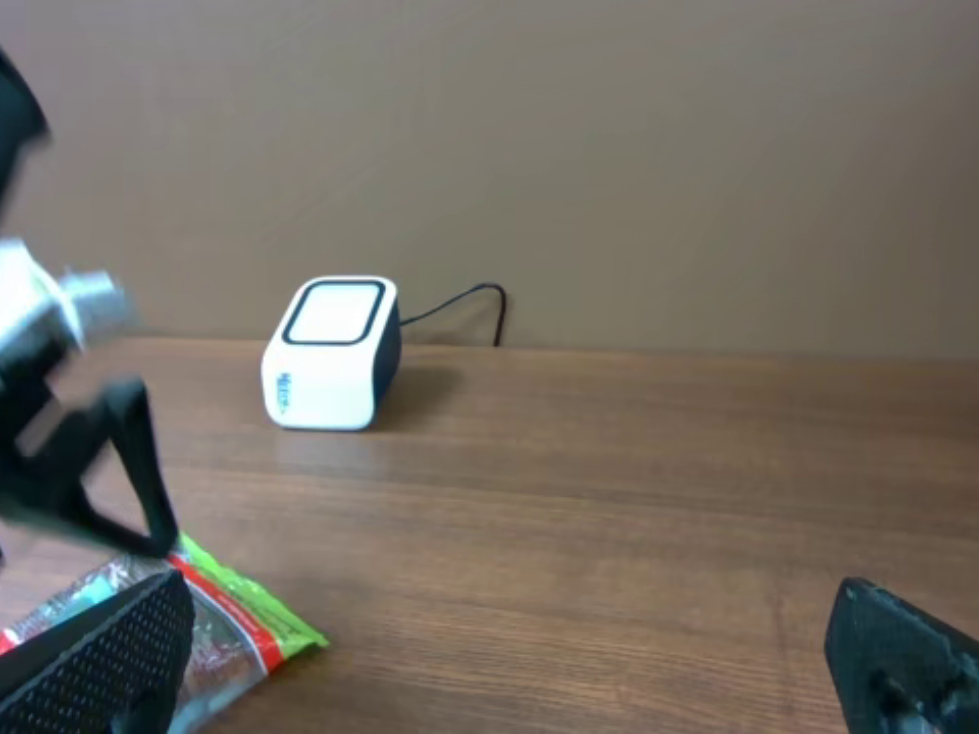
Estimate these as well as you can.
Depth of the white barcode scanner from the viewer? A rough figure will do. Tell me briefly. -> 50 centimetres or so.
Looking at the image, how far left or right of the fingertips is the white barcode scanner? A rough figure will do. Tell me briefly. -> 14 centimetres left, roughly.
